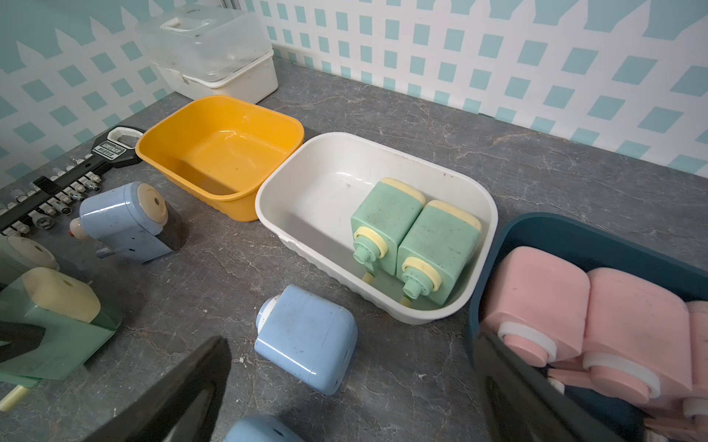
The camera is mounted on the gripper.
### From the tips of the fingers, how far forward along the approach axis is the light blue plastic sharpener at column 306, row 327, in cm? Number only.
6.8

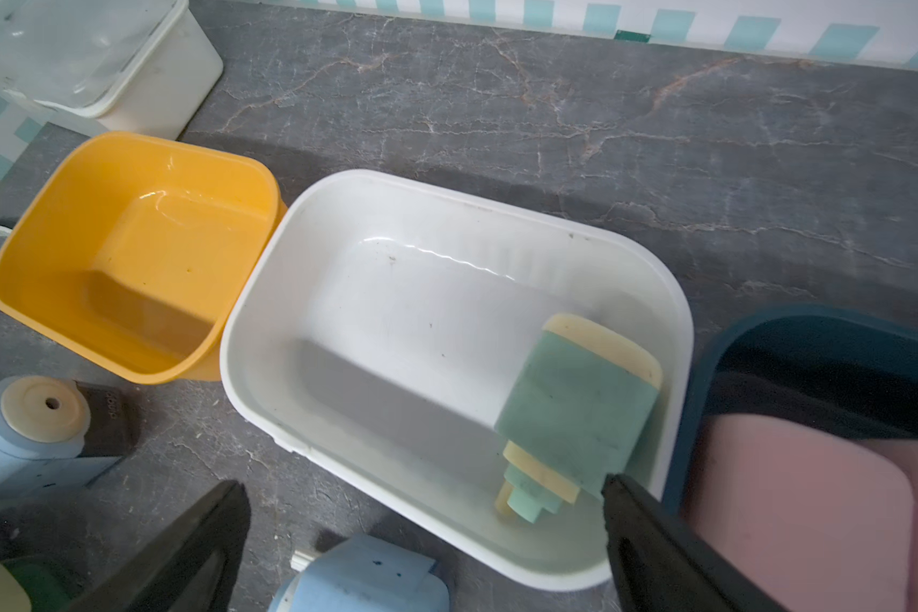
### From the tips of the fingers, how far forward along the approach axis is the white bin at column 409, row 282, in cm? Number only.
19.7

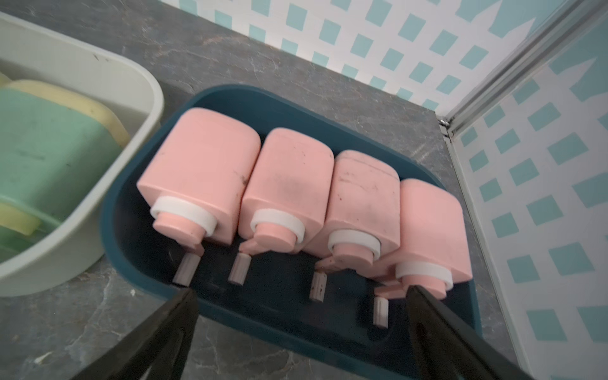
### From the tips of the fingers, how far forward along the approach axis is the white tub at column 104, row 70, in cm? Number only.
12.9

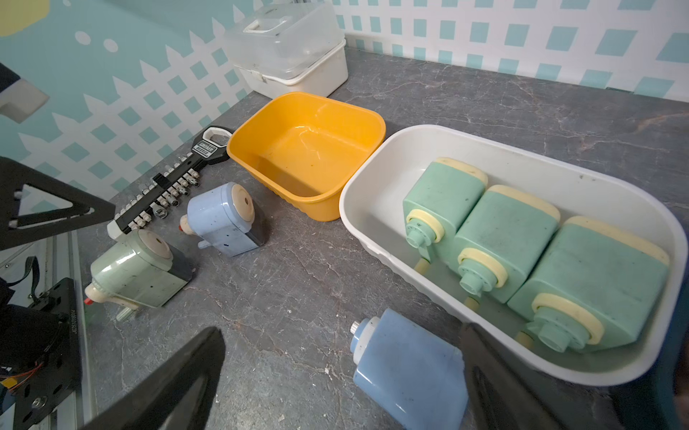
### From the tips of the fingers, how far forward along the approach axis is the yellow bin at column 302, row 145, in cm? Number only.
38.5

